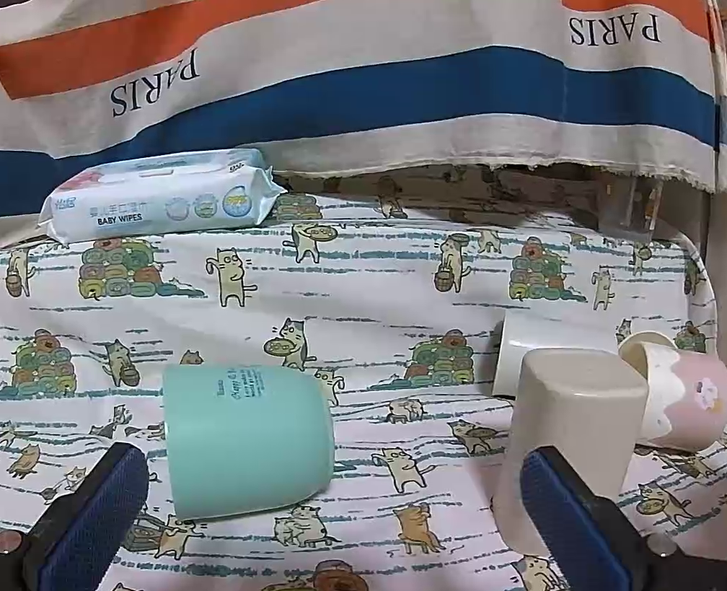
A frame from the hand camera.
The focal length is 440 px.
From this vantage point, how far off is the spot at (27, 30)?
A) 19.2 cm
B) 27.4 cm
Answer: B) 27.4 cm
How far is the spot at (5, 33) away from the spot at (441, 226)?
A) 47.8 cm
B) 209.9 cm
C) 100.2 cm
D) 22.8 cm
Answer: A) 47.8 cm
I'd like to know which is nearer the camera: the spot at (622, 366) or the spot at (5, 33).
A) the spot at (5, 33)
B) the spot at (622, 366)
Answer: B) the spot at (622, 366)
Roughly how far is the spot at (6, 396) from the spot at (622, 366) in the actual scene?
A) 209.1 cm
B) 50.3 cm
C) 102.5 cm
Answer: B) 50.3 cm
